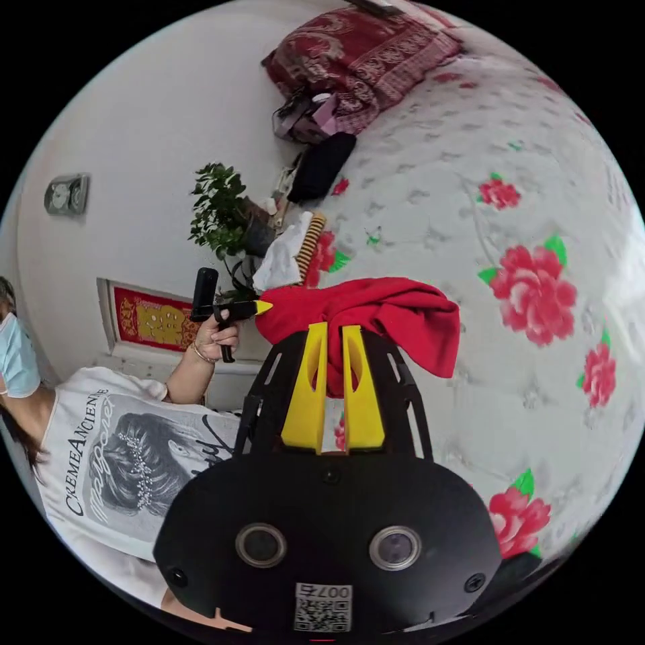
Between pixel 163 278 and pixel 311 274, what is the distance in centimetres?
124.2

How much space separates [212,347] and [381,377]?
0.359m

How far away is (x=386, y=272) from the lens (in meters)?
0.341

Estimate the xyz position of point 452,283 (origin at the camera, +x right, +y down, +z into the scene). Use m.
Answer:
(0.199, -0.071, 0.245)

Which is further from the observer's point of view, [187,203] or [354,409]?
[187,203]

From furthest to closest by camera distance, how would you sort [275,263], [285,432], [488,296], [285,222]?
[285,222] > [275,263] > [488,296] > [285,432]

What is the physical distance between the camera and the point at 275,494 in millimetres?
39

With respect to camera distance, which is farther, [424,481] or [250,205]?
[250,205]

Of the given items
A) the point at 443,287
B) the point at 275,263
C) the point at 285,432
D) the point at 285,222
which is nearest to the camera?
the point at 285,432

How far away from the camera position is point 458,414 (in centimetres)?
20.5

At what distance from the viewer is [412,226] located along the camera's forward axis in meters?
0.307

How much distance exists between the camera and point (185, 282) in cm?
116.3

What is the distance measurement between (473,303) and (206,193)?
0.979 metres

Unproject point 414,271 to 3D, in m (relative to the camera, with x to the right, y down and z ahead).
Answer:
(0.160, -0.102, 0.297)

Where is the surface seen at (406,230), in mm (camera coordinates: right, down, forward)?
(163, -193, 316)

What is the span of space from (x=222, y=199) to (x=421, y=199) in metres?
0.669

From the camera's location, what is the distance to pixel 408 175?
1.049ft

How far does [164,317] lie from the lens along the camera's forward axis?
4.480 feet

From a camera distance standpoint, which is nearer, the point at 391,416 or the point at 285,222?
the point at 391,416

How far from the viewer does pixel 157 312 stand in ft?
4.255

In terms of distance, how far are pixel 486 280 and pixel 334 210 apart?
46.2 centimetres

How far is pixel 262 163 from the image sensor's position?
2.636 feet

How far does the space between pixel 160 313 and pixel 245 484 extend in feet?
6.362
